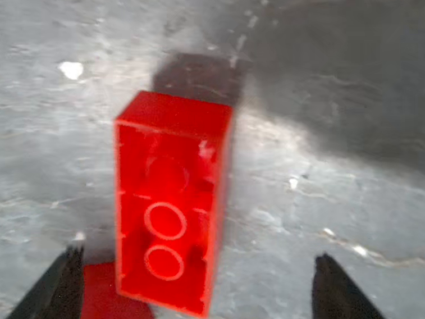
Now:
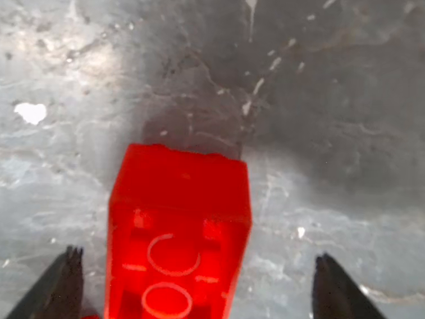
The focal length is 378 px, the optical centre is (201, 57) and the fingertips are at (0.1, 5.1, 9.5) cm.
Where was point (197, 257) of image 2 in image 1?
[187, 177]
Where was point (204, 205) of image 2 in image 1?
[188, 129]
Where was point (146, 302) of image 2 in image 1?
[149, 221]
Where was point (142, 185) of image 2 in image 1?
[140, 112]
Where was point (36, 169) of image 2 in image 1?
[75, 119]
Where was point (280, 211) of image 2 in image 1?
[272, 161]
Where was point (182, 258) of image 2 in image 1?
[175, 178]
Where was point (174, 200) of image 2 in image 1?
[165, 125]
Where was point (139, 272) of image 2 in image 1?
[142, 191]
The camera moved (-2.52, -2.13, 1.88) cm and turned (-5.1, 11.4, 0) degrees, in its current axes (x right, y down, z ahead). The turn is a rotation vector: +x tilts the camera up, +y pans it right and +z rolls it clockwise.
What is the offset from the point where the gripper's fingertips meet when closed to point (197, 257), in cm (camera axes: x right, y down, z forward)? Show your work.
Match in image 1: (187, 177)
Lens distortion: small
With the camera's turn undone = (187, 177) rotated by (5.1, -11.4, 0) degrees = (111, 144)
Shift in y = 144 - 257 = -113 px
Pixels from centre = 144 - 57 = 87 px
Depth = (focal length × move down - pixels from centre × move ahead) / shift = (378 × (-2.13) - 87 × 1.88) / (-113) = (-805.14 - 163.56) / (-113) = -968.7 / (-113) = 8.6 cm
Right of the camera ≈ -0.1 cm
Down from the camera ≈ 4.2 cm
Offset = (right, down, depth) - fingertips = (-0.1, 4.2, 8.6) - (0.1, 5.1, 9.5) = (-0.2, -0.9, -0.9) cm
Between the fingers? maybe
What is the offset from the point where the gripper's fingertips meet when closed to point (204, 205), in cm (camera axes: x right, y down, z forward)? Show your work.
Match in image 1: (188, 129)
Lens distortion: small
With the camera's turn undone = (188, 129) rotated by (5.1, -11.4, 0) degrees = (112, 96)
Shift in y = 96 - 205 = -109 px
Pixels from centre = 96 - 57 = 39 px
Depth = (focal length × move down - pixels from centre × move ahead) / shift = (378 × (-2.13) - 39 × 1.88) / (-109) = (-805.14 - 73.32) / (-109) = -878.46 / (-109) = 8.1 cm
Right of the camera ≈ 0.1 cm
Down from the camera ≈ 2.9 cm
Offset = (right, down, depth) - fingertips = (0.1, 2.9, 8.1) - (0.1, 5.1, 9.5) = (0.0, -2.2, -1.4) cm
Between the fingers? no
